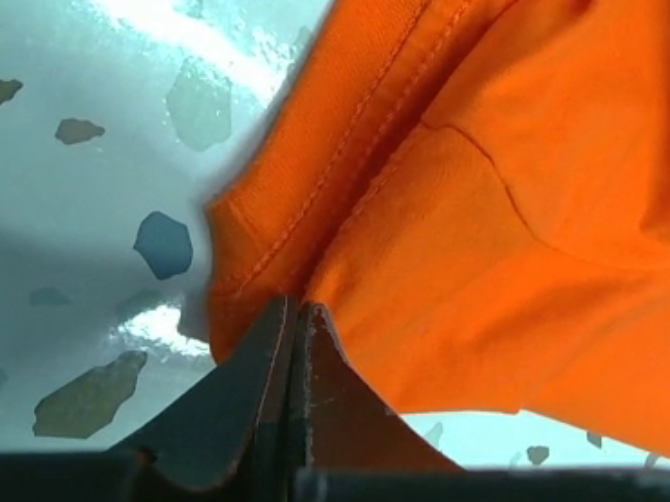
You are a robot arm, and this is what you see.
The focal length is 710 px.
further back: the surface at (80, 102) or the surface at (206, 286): surface at (206, 286)
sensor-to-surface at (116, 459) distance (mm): 35
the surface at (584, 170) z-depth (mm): 197
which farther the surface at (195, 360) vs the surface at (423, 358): surface at (423, 358)
